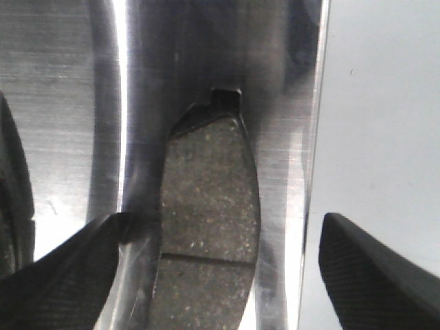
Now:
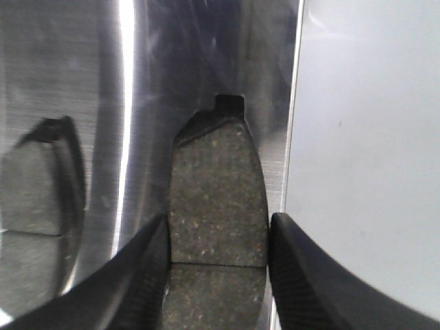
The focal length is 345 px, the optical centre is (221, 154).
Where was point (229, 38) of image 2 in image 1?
out of view
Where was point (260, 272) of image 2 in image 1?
moved
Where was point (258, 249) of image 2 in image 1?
moved
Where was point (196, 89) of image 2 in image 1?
[179, 36]
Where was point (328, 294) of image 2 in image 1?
on the gripper
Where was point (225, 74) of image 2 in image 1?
[221, 10]
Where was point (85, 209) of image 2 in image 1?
[32, 216]
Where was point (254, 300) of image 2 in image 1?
moved
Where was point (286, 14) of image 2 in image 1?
out of view
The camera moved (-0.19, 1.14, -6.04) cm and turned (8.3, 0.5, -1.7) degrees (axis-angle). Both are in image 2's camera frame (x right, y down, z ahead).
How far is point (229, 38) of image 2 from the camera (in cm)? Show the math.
Match in image 1: out of view, so can't triangulate
Depth by eye ≈ 18.3 cm
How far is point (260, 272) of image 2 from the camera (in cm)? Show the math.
Match in image 1: it moved, so can't triangulate
Depth by eye ≈ 12.3 cm
